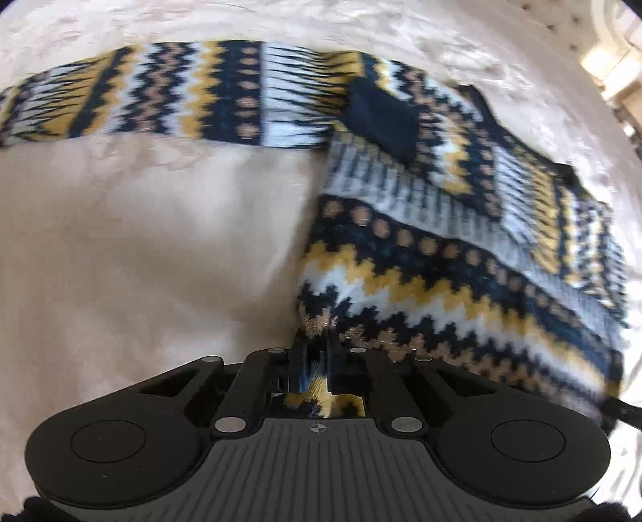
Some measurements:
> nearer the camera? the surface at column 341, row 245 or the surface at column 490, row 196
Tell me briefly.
The surface at column 341, row 245, I think.
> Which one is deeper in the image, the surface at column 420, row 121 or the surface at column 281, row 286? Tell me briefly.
The surface at column 420, row 121, by depth.
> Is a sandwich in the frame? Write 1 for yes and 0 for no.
0
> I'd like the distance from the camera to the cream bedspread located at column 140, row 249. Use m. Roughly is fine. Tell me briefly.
Its depth is about 0.14 meters.
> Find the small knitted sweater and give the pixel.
column 461, row 257
